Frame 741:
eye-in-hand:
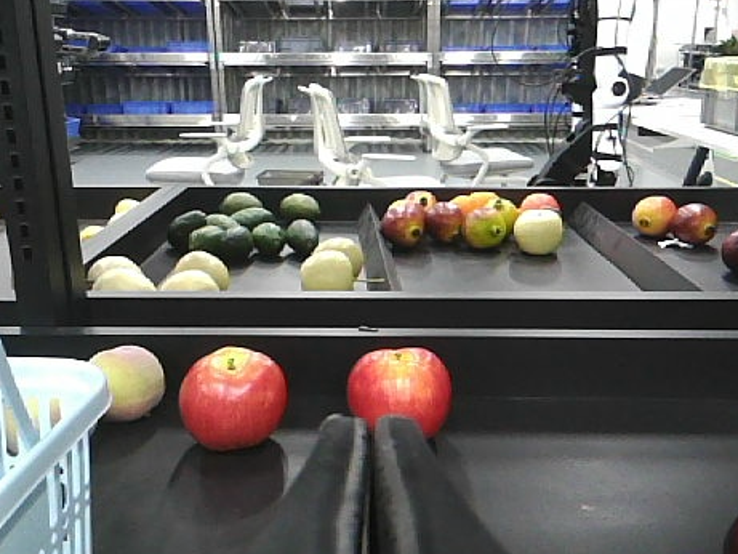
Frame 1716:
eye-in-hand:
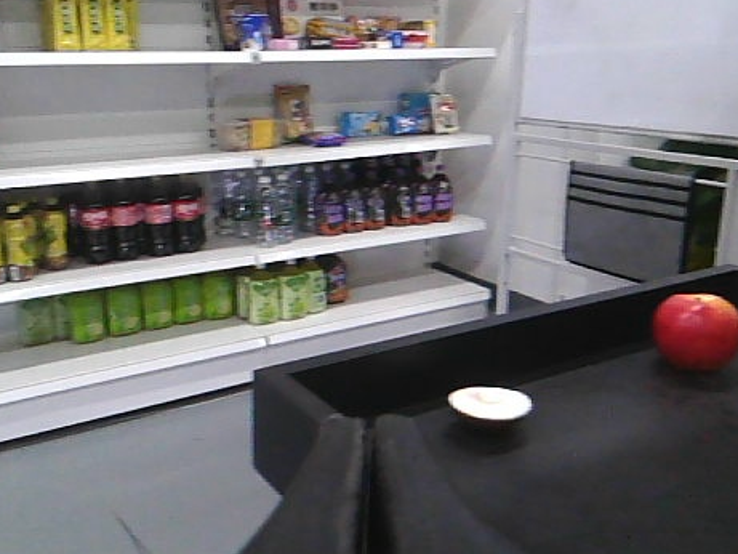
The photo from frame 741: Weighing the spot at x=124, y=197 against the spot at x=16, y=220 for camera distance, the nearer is the spot at x=16, y=220.
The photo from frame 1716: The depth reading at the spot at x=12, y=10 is 2.25 metres.
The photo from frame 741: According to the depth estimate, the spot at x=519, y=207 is 1.62 metres from the camera.
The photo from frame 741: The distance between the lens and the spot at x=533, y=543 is 0.61 metres.
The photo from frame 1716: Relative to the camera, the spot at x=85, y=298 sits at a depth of 2.45 metres.
